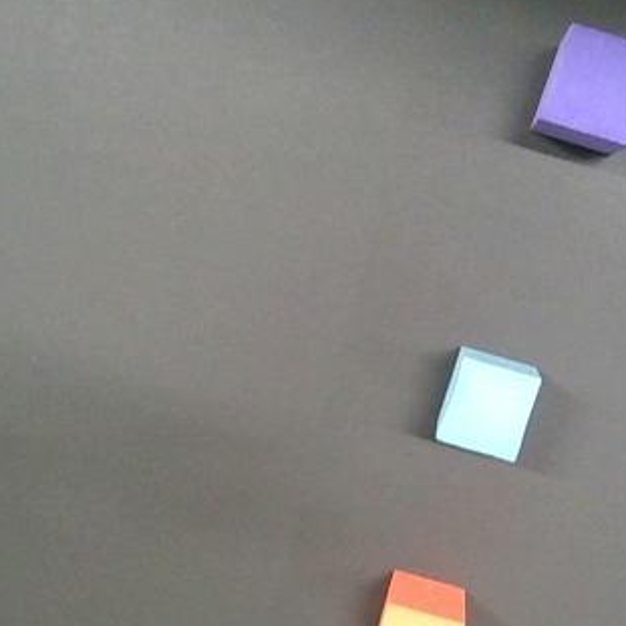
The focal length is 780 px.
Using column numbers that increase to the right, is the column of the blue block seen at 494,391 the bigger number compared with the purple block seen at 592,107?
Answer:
no
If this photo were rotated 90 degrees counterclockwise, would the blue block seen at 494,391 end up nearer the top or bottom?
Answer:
top
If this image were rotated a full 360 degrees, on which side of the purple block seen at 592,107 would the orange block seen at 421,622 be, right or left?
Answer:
left
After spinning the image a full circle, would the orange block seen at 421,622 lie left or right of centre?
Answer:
right
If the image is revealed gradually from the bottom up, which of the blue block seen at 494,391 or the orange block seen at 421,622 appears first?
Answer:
the orange block
